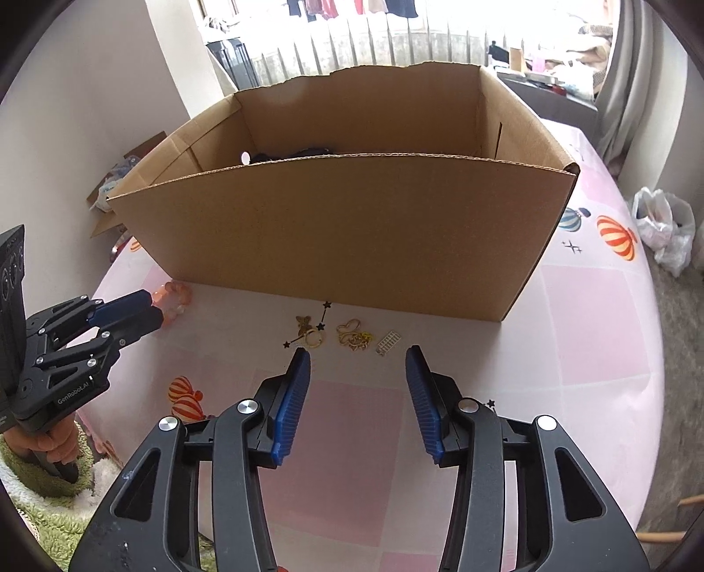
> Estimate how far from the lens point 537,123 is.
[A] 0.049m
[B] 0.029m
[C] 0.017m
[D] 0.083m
D
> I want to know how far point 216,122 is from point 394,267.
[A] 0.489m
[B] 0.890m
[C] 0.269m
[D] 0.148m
C
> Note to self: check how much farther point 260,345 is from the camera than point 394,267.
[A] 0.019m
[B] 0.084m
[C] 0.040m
C
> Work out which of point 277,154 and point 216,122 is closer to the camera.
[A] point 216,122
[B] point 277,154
A
